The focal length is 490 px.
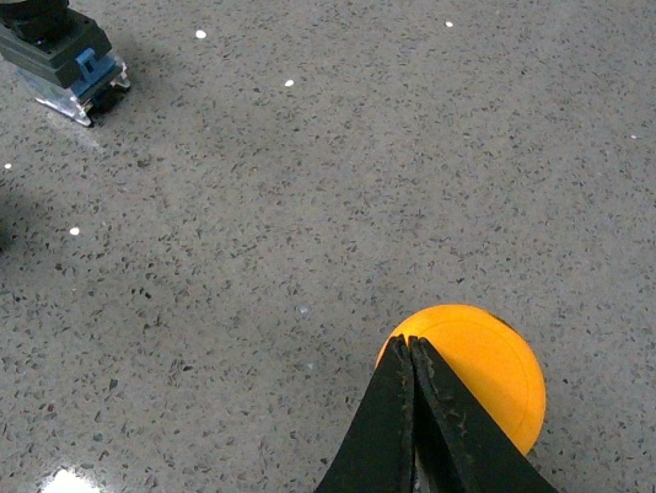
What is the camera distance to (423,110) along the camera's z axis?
0.240m

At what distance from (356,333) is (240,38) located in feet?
0.550

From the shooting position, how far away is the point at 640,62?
262 mm

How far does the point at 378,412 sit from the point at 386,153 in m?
0.168

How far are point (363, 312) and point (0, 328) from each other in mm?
135

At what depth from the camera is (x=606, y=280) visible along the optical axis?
0.663 ft

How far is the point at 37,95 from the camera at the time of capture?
0.225m

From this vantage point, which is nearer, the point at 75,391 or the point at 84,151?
the point at 75,391

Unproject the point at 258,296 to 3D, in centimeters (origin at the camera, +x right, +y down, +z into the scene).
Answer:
(-2.7, 2.0, 19.4)

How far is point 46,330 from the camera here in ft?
0.609

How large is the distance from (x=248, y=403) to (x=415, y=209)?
0.346 feet

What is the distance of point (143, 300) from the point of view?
0.629 feet

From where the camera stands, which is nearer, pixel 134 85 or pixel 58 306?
pixel 58 306

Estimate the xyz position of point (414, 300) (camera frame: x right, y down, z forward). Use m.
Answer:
(0.035, 0.022, 0.195)

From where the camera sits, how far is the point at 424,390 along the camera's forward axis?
80mm

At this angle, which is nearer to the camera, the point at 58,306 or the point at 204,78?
the point at 58,306

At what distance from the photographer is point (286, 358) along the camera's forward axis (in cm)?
18.3
